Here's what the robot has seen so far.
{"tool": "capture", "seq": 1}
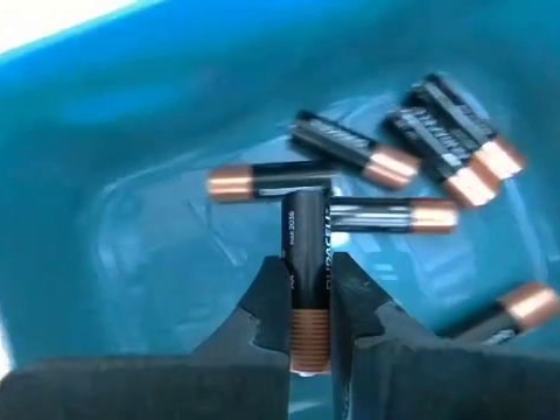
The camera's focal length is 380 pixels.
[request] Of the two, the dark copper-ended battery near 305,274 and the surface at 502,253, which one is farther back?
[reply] surface at 502,253
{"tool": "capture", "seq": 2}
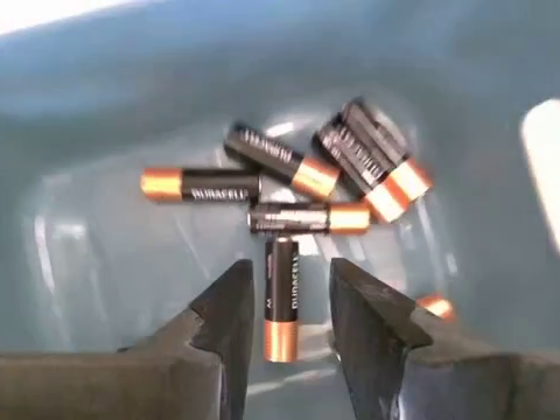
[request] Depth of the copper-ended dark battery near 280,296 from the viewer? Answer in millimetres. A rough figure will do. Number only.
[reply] 148
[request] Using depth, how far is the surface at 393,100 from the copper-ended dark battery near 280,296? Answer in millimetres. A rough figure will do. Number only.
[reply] 95
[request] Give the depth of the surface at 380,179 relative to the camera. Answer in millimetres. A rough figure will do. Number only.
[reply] 156
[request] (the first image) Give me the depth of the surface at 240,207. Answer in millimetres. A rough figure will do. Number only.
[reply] 155
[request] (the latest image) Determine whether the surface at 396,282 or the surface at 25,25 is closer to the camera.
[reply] surface at 25,25
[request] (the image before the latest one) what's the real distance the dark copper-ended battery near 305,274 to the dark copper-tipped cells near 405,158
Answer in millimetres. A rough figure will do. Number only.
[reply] 75
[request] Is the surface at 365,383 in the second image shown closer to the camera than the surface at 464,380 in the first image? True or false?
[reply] false
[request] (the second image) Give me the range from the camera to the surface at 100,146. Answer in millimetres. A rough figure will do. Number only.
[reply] 149
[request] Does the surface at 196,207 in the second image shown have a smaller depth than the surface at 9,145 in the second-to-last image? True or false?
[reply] false
